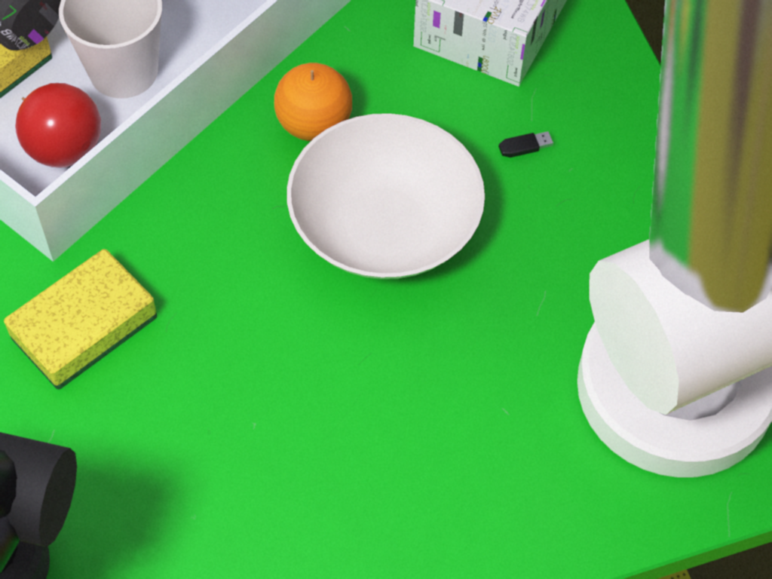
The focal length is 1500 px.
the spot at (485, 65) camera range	123.6 cm
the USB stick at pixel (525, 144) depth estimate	120.0 cm
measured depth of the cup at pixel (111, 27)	122.9 cm
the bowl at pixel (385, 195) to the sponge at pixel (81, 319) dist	25.6 cm
